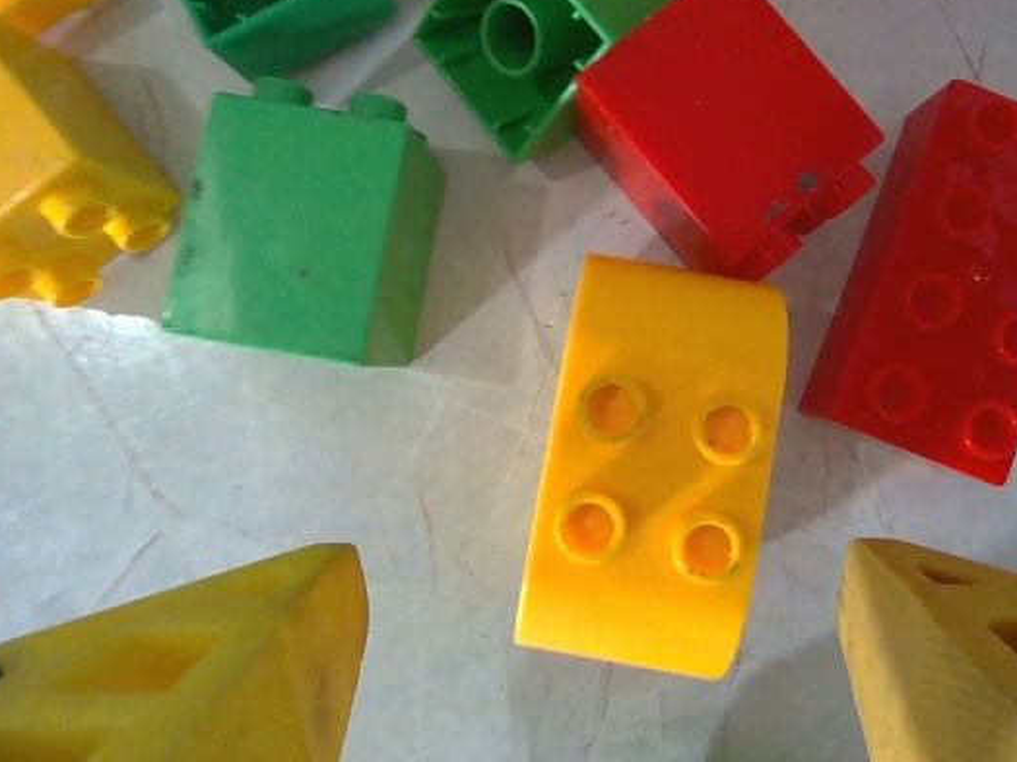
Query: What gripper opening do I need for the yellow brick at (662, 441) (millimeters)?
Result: approx. 31 mm
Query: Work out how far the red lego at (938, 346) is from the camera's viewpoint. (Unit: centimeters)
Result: approx. 12.5 cm
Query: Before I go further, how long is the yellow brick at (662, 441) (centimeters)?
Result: approx. 5.6 cm
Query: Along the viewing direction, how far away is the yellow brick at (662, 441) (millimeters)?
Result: approx. 105 mm
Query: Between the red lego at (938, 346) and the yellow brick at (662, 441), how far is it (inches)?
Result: approx. 2.1 in
